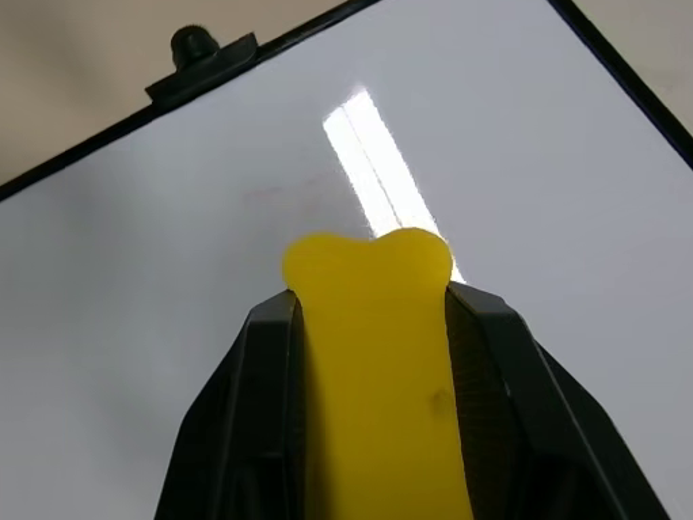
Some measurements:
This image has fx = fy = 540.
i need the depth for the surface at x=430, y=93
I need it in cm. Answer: 13.7 cm.
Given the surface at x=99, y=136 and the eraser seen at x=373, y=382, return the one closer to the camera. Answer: The eraser seen at x=373, y=382.
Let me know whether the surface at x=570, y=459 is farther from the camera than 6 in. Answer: No.
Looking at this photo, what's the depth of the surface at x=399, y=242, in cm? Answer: 10.2 cm.
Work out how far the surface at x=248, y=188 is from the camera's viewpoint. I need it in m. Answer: 0.135 m.
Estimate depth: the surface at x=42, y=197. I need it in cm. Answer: 14.0 cm.
